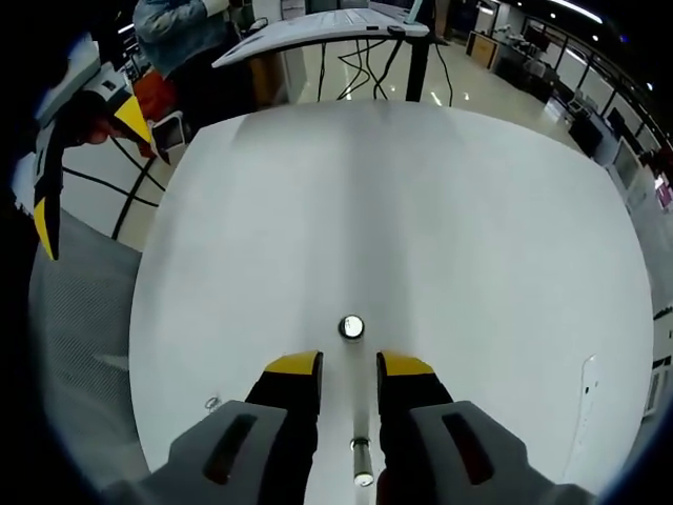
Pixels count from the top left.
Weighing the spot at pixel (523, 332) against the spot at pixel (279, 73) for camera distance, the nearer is the spot at pixel (523, 332).
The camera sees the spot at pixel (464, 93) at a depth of 1844mm.
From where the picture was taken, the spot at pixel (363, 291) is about 182mm away.
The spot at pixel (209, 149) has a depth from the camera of 272mm.
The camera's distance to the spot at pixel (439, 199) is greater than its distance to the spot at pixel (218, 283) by 30mm.
